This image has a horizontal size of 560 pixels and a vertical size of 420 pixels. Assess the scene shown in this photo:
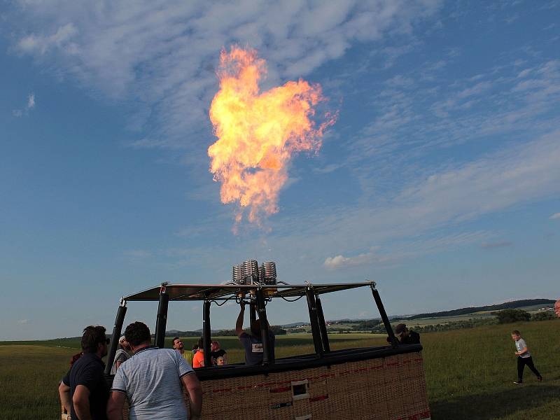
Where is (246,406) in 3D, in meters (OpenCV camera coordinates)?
(-0.41, 2.39, 5.90)

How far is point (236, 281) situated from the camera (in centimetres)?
690

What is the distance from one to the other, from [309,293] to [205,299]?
198 centimetres

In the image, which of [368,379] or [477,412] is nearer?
[368,379]

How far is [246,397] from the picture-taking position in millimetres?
5910

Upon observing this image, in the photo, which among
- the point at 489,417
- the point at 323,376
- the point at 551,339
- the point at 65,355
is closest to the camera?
the point at 323,376

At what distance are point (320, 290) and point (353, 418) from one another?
6.81ft

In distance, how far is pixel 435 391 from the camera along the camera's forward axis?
1236cm

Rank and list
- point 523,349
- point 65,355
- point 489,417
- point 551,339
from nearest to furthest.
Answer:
1. point 489,417
2. point 523,349
3. point 551,339
4. point 65,355

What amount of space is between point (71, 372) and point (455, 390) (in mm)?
10669

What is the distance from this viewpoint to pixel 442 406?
10.4 m

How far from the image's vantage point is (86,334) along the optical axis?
448cm

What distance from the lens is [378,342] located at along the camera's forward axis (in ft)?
140

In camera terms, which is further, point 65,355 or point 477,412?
point 65,355

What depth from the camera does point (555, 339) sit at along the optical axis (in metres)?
24.1

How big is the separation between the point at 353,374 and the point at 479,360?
13.9 metres

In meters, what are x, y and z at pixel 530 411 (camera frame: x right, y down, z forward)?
(4.67, 3.75, 9.00)

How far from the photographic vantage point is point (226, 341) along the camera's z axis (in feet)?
227

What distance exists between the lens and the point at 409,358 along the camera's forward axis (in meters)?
7.95

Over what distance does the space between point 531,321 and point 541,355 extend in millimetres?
39072

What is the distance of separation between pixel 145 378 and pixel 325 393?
11.0ft

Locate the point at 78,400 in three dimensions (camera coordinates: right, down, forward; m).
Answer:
(-1.64, 1.54, 3.92)

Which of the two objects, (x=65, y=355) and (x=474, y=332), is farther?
(x=65, y=355)
